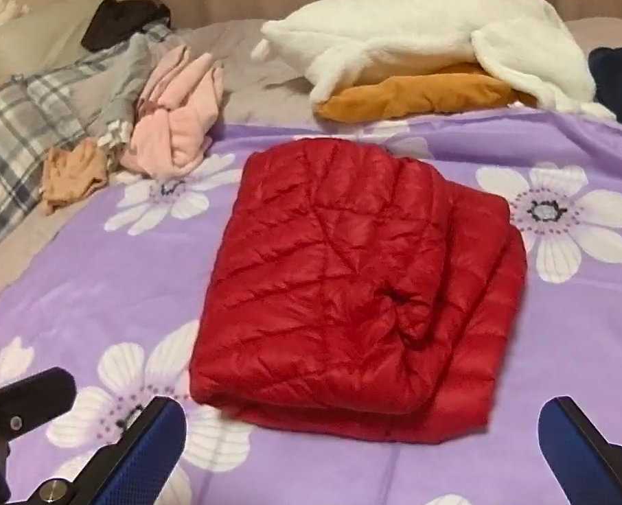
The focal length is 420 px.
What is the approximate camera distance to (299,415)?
0.304 metres

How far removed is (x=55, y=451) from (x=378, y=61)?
66.4 cm

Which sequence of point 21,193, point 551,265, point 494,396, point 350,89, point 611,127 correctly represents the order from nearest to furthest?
point 494,396 < point 551,265 < point 611,127 < point 350,89 < point 21,193

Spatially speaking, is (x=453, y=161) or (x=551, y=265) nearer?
(x=551, y=265)

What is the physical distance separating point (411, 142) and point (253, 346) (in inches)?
16.95

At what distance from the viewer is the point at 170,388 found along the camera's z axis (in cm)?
38.4

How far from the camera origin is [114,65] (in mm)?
1017

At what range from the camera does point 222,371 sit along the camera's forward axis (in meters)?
0.284

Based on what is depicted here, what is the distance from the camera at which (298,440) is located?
0.317m

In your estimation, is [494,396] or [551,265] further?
[551,265]

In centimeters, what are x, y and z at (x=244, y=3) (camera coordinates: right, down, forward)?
(-27.1, -91.5, 135.9)

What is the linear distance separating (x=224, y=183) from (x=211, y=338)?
1.360 ft

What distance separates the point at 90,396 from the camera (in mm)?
392

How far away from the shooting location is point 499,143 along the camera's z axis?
1.789 ft

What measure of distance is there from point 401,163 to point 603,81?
46.4cm

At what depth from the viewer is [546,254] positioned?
412 mm

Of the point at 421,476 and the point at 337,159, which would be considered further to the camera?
the point at 337,159

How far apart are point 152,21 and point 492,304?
151.3 cm

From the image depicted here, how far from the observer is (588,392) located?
0.922 feet

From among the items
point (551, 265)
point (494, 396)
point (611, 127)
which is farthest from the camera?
point (611, 127)

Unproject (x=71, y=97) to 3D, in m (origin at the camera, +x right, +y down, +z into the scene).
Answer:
(-0.638, -0.410, 0.938)

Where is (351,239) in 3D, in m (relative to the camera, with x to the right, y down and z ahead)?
(0.029, -0.010, 0.307)

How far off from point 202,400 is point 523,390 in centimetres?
25.8
